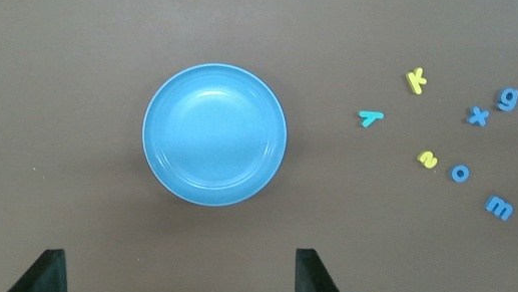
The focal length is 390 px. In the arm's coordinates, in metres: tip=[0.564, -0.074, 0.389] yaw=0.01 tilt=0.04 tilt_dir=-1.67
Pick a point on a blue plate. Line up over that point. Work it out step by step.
Blue plate: at (215, 121)
Going straight down, the gripper lands at: (200, 119)
Error right in the picture ≈ 0.021 m
Error up in the picture ≈ -0.003 m
Picture right, in the arm's axes = (cos(yaw), sin(yaw)) = (cos(0.01), sin(0.01)) = (1.000, 0.010)
Picture up, in the arm's axes = (-sin(yaw), cos(yaw)) = (-0.010, 1.000)
Move = error right × picture right + error up × picture up = 0.021 × (1.000, 0.010) + (-0.003) × (-0.010, 1.000) = (0.021, -0.003) m
Target = tip + move = (0.564, -0.074) + (0.021, -0.003) = (0.585, -0.077) m
Length of the move = √(0.021² + (-0.003)²) = 0.021 m
Lined up to begin with (within 0.02 m)? 0.021 ≥ 0.02, so no
